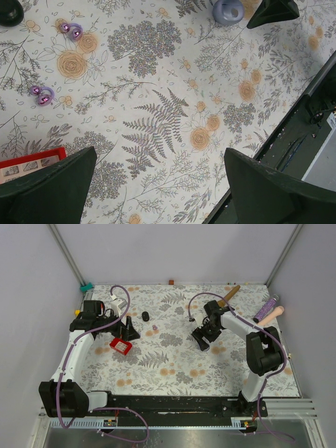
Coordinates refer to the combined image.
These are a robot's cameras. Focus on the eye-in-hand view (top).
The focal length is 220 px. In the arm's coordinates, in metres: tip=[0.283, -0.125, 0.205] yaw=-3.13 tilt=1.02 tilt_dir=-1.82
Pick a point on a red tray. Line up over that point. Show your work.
Red tray: pixel (15, 166)
Spot straight below the gripper: (108, 149)
Offset right in the image ≈ -0.116 m
Offset up in the image ≈ -0.023 m
Image right, in the arm's axes = (cos(yaw), sin(yaw)) = (cos(-3.13), sin(-3.13)) = (-1.000, -0.012)
Image up, in the arm's axes = (-sin(yaw), cos(yaw)) = (0.012, -1.000)
Move = offset right × image right + offset up × image up = -0.116 × (-1.000, -0.012) + (-0.023) × (0.012, -1.000) = (0.116, 0.024) m
New position = tip + move = (0.283, -0.125) + (0.116, 0.024) = (0.399, -0.101) m
Length of the move = √(0.116² + 0.024²) = 0.118 m
Already lined up (within 0.02 m)? 0.118 ≥ 0.02, so no
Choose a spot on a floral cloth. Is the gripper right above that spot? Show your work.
Floral cloth: pixel (159, 77)
Spot straight below the gripper: (108, 149)
Offset right in the image ≈ 0.078 m
Offset up in the image ≈ 0.119 m
Image right, in the arm's axes = (cos(yaw), sin(yaw)) = (cos(-3.13), sin(-3.13)) = (-1.000, -0.012)
Image up, in the arm's axes = (-sin(yaw), cos(yaw)) = (0.012, -1.000)
Move = offset right × image right + offset up × image up = 0.078 × (-1.000, -0.012) + 0.119 × (0.012, -1.000) = (-0.077, -0.120) m
New position = tip + move = (0.283, -0.125) + (-0.077, -0.120) = (0.206, -0.245) m
Length of the move = √((-0.077)² + (-0.120)²) = 0.143 m
Lined up (within 0.02 m)? 0.143 ≥ 0.02, so no
